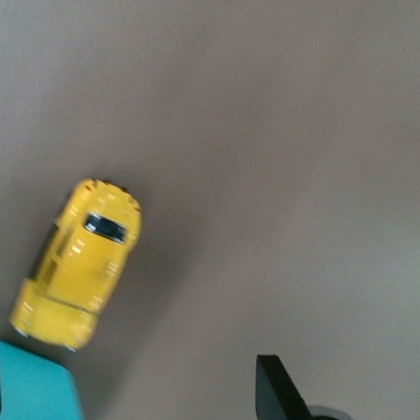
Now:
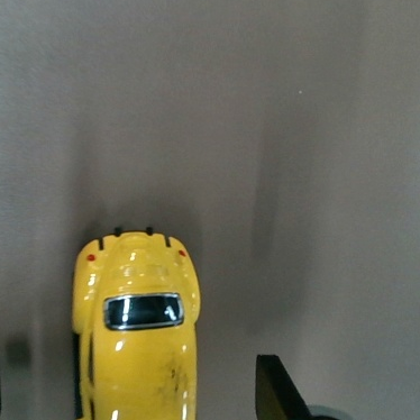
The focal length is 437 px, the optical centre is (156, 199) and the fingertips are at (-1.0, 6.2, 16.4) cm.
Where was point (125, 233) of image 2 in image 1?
[110, 184]
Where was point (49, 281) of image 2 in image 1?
[56, 189]
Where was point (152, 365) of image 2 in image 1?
[97, 257]
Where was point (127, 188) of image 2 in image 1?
[123, 159]
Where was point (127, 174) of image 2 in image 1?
[126, 152]
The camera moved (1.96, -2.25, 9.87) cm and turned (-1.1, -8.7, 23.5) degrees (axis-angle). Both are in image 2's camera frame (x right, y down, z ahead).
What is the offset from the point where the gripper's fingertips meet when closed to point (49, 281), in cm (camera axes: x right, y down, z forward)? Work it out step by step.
Same point in image 1: (56, 189)
Lens distortion: small
With the camera's turn undone = (56, 189) rotated by (1.1, 8.7, -23.5) degrees = (125, 208)
Disparity in x = 125 - 49 = 76 px
Pixels from centre = 125 - 156 = -31 px
Depth = (focal length * move right - pixels from centre * move ahead) / disparity = (437 * 1.96 - (-31) * 9.87) / 76 = (856.52 - (-305.97)) / 76 = 1162.49 / 76 = 15.3 cm
Right of the camera = (x - centre x) * depth / focal length = (49 - 156) * 15.3 / 437 = -3.7 cm
Down from the camera = (y - centre y) * depth / focal length = (281 - 199) * 15.3 / 437 = 2.9 cm
From the fingertips = (right, down, depth) - fingertips = (-3.7, 2.9, 15.3) - (-1.0, 6.2, 16.4) = (-2.7, -3.3, -1.1) cm
Between the fingers? no
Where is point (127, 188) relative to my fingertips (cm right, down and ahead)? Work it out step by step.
Same point in image 1: (123, 159)
Lens distortion: small
With the camera's turn undone = (123, 159) rotated by (1.1, 8.7, -23.5) degrees = (173, 154)
Disparity in x = 173 - 127 = 46 px
Pixels from centre = 173 - 156 = 17 px
Depth = (focal length * move right - pixels from centre * move ahead) / disparity = (437 * 1.96 - 17 * 9.87) / 46 = (856.52 - 167.79) / 46 = 688.73 / 46 = 15.0 cm
Right of the camera = (x - centre x) * depth / focal length = (127 - 156) * 15.0 / 437 = -1.0 cm
Down from the camera = (y - centre y) * depth / focal length = (188 - 199) * 15.0 / 437 = -0.4 cm
From the fingertips = (right, down, depth) - fingertips = (-1.0, -0.4, 15.0) - (-1.0, 6.2, 16.4) = (0.0, -6.6, -1.4) cm
Between the fingers? no
